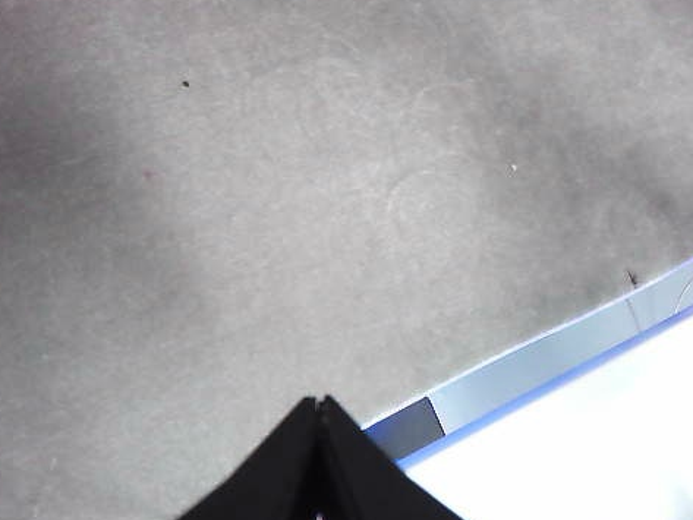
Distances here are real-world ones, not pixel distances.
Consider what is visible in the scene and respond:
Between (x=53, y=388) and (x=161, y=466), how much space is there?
55 mm

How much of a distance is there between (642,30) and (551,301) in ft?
0.659

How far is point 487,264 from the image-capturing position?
363 millimetres

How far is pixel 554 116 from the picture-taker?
403 millimetres

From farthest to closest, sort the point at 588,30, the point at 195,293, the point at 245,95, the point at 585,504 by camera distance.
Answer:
1. the point at 588,30
2. the point at 585,504
3. the point at 245,95
4. the point at 195,293

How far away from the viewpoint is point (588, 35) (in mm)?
426

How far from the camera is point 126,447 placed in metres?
0.273

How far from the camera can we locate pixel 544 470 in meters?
0.355

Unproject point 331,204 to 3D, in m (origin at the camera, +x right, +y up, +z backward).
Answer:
(-0.007, 0.028, -0.335)

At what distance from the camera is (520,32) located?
1.332 feet

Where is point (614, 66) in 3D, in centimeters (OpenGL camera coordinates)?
(16.7, 12.1, -43.0)

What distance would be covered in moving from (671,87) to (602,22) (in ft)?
0.205

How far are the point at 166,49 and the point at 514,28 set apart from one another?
20.8cm

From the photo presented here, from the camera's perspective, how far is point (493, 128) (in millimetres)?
384

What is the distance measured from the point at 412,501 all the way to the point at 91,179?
24.7 cm

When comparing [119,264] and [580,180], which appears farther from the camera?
[580,180]

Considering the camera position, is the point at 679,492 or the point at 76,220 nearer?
the point at 76,220

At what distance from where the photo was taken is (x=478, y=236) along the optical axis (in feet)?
1.197

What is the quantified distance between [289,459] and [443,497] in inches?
9.92

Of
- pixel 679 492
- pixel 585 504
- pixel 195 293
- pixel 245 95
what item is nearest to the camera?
pixel 195 293

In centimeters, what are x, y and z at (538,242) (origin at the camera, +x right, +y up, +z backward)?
(10.7, 1.0, -37.9)

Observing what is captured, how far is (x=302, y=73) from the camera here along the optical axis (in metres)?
0.345

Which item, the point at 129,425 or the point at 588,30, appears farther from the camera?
the point at 588,30
